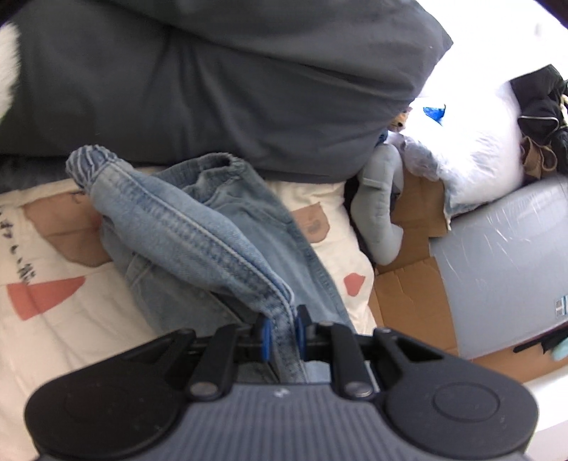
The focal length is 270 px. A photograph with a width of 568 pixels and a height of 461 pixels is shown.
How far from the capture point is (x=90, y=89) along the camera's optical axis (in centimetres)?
16.8

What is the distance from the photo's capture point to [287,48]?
237 mm

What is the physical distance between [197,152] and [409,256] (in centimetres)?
63.5

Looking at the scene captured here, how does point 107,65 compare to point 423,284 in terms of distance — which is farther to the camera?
point 423,284

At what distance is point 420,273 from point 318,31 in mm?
679

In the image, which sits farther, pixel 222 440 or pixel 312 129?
pixel 312 129

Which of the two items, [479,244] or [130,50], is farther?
[479,244]

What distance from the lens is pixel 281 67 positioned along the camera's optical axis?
10.55 inches

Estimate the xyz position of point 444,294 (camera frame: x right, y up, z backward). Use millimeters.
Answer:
(464, -141, -654)

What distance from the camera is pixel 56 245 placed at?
177mm

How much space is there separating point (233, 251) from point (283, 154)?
30.1cm

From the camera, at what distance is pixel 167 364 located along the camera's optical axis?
6.7 centimetres

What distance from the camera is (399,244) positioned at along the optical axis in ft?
1.966

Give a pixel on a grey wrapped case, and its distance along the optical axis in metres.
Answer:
(504, 262), 0.560 metres

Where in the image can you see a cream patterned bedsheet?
[53, 319]

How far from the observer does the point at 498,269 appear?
0.571 m

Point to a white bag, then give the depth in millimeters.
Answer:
[468,149], 533 millimeters

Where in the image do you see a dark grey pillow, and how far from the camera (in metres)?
[213,78], 0.249 metres

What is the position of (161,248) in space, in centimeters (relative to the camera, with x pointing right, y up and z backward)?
(-6.6, -0.2, -13.1)

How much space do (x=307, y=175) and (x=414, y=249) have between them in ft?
1.420

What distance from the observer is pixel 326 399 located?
0.055m
